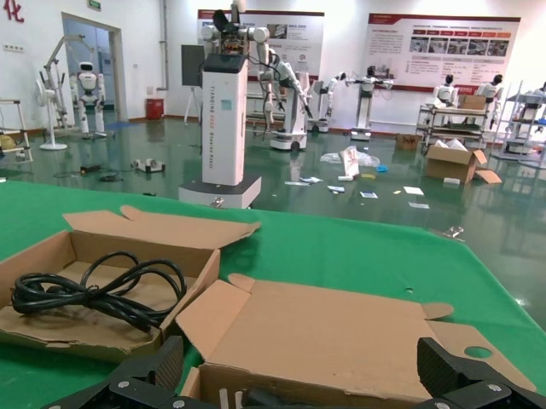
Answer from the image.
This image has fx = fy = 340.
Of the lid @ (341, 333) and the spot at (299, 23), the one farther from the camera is the spot at (299, 23).
